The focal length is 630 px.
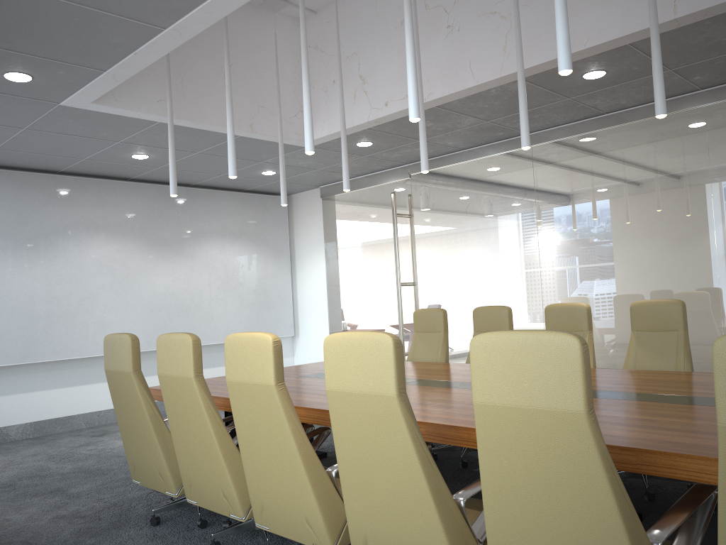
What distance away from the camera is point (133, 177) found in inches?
359

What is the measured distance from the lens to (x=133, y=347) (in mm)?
4249

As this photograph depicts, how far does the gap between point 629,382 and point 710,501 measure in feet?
5.95

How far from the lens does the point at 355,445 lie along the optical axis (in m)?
2.80

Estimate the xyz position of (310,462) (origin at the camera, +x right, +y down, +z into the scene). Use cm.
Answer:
(-26, 96, 317)

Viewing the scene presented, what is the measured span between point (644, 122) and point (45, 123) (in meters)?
6.34

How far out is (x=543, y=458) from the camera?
214 cm

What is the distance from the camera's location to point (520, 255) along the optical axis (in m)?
8.05

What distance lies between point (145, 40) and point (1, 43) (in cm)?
100

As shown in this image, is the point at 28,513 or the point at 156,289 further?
the point at 156,289

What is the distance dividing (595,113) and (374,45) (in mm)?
2638

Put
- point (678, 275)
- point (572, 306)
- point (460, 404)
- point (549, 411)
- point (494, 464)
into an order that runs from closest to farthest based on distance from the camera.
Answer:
point (549, 411) < point (494, 464) < point (460, 404) < point (572, 306) < point (678, 275)

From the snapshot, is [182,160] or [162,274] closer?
[182,160]

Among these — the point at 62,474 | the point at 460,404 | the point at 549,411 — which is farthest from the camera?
the point at 62,474

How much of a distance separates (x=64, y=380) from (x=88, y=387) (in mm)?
341

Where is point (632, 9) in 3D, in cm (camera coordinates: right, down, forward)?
(209, -204, 489)

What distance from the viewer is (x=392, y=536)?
2.80 m

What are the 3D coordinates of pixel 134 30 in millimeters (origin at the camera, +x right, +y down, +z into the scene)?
(-1592, -1686, 4377)

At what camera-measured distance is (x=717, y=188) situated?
21.1 ft

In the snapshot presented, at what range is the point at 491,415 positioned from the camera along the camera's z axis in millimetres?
2240

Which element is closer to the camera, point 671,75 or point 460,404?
point 460,404

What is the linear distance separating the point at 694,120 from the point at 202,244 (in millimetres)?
6971

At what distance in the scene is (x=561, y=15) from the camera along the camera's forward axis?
3179 millimetres
